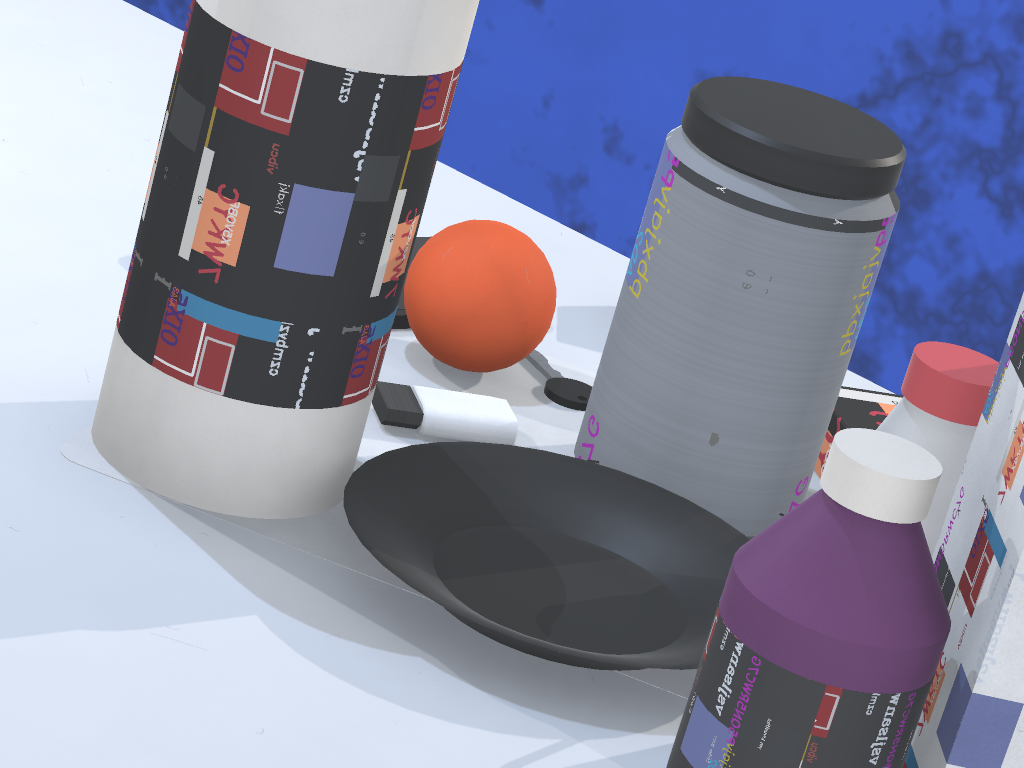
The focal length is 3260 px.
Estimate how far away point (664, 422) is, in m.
1.11
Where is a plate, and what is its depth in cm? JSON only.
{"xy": [547, 551], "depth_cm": 108.1}
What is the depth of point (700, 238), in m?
1.09
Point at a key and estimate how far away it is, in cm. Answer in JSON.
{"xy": [561, 385], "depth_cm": 122.2}
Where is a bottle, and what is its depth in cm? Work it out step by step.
Pixel: (826, 624)
Edges: (725, 583), (941, 652)
Span in pixels = sqrt((941 - 725)^2 + (652 - 583)^2) = 227 px
True span ≈ 6.0 cm
Distance = focal length * true span / span in pixels = 3260 * 6.0 / 227 = 86.2 cm
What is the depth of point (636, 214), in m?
1.76
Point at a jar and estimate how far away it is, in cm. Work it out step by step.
Pixel: (744, 297)
Edges: (677, 494), (809, 91)
Span in pixels = sqrt((809 - 677)^2 + (494 - 91)^2) = 424 px
True span ≈ 14.8 cm
Distance = focal length * true span / span in pixels = 3260 * 14.8 / 424 = 113.8 cm
